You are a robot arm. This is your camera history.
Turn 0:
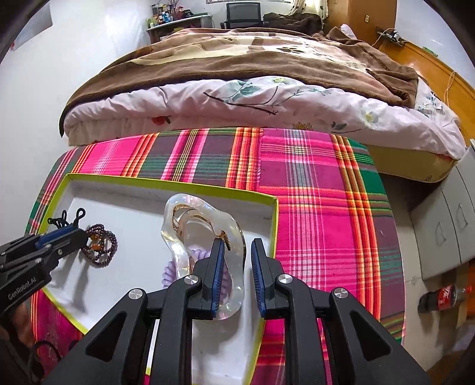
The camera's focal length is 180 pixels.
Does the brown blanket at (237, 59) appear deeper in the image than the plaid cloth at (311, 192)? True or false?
True
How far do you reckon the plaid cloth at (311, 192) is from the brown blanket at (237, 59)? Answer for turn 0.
60.8 cm
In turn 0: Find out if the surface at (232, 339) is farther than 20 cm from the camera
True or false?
False
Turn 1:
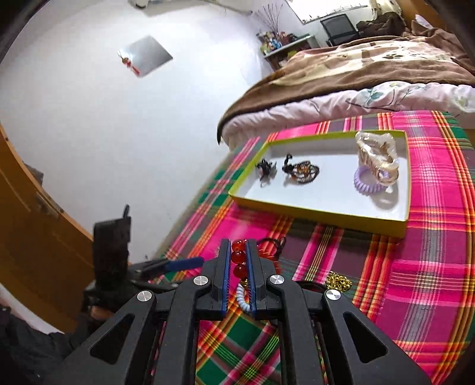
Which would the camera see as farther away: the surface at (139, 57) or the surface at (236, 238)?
The surface at (139, 57)
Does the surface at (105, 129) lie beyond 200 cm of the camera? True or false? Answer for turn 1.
False
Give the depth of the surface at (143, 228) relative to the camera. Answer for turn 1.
129.3 cm
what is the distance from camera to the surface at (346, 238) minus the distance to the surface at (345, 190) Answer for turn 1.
-3.8 cm
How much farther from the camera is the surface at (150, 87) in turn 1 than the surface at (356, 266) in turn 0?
105.3 cm
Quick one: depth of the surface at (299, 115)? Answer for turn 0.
40.7 cm
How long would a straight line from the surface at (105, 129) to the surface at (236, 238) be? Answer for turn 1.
133.4 cm
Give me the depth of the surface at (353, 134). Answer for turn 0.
41.2 cm
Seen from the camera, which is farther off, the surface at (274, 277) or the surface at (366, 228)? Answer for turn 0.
The surface at (366, 228)
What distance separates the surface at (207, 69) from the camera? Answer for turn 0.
47.8 cm
